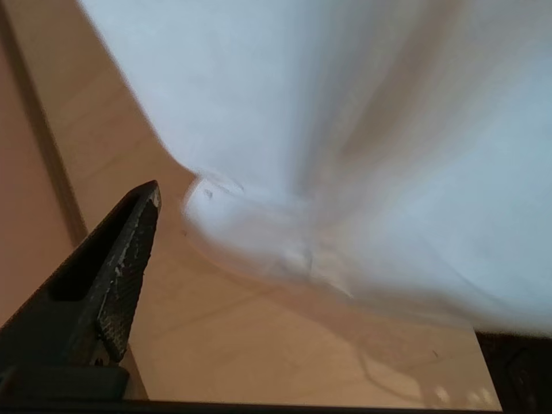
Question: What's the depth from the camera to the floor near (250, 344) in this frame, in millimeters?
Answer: It's roughly 732mm from the lens.

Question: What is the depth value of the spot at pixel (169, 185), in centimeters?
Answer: Approximately 75cm.

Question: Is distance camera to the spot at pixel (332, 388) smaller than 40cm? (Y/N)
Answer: N

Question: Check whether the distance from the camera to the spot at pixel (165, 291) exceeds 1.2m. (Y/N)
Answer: N

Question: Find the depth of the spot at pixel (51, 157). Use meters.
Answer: 0.90m, roughly.

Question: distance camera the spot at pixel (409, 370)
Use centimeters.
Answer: The spot at pixel (409, 370) sits about 63cm away.

